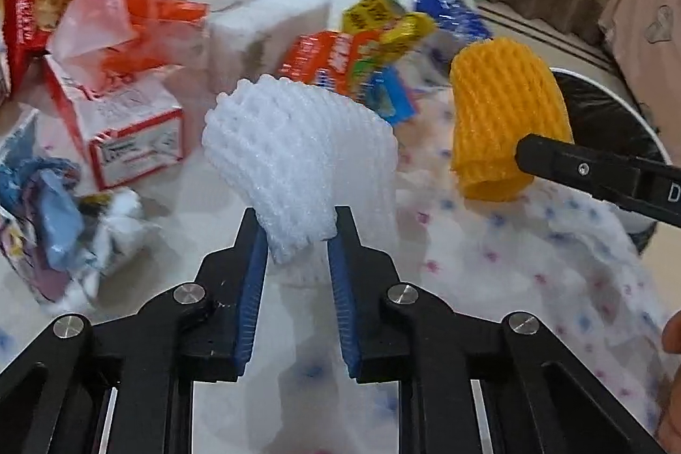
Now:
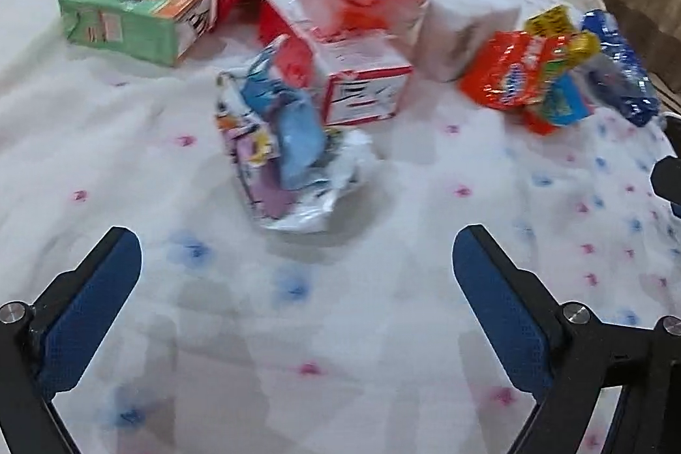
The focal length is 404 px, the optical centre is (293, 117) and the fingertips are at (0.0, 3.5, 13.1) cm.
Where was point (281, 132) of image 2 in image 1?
[41, 214]
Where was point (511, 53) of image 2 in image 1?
[315, 58]
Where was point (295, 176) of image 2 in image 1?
[59, 260]
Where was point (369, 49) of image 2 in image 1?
[143, 94]
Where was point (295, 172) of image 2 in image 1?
[57, 256]
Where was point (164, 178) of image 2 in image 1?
out of view
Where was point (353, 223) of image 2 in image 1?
[137, 291]
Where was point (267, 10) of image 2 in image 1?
[48, 69]
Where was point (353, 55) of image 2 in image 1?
[120, 109]
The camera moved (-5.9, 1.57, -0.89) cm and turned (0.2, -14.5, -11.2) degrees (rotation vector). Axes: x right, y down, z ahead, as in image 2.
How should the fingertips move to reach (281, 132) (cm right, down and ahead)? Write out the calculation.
Match in image 1: (41, 214)
Lens distortion: too large to triangulate
Depth ~ 14.6 cm
Right of the camera = (x - centre x) * depth / focal length = (281 - 293) * 14.6 / 404 = -0.4 cm
Down from the camera = (y - centre y) * depth / focal length = (132 - 117) * 14.6 / 404 = 0.5 cm
Offset = (right, down, depth) - fingertips = (-0.4, 0.5, 14.6) - (0.0, 3.5, 13.1) = (-0.4, -3.0, 1.5) cm
Between the fingers? no
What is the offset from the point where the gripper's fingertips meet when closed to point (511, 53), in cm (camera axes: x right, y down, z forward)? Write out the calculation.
Match in image 1: (315, 58)
Lens distortion: too large to triangulate
Depth ~ 21.4 cm
Right of the camera ~ 13.0 cm
Down from the camera ~ -3.8 cm
Offset = (right, down, depth) - fingertips = (13.0, -3.8, 21.4) - (0.0, 3.5, 13.1) = (13.0, -7.3, 8.3) cm
Between the fingers? no
